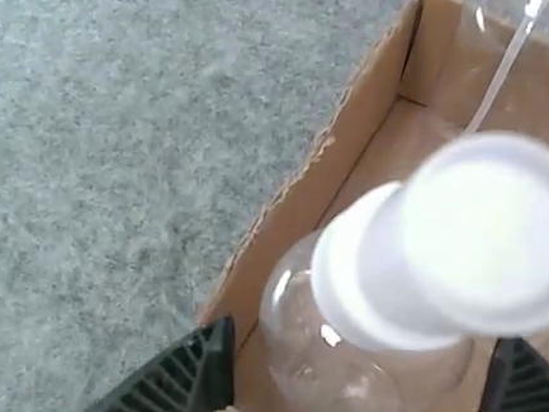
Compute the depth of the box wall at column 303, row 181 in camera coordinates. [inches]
7.3
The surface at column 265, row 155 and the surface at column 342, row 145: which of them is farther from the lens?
surface at column 265, row 155
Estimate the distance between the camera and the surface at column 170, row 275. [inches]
8.3
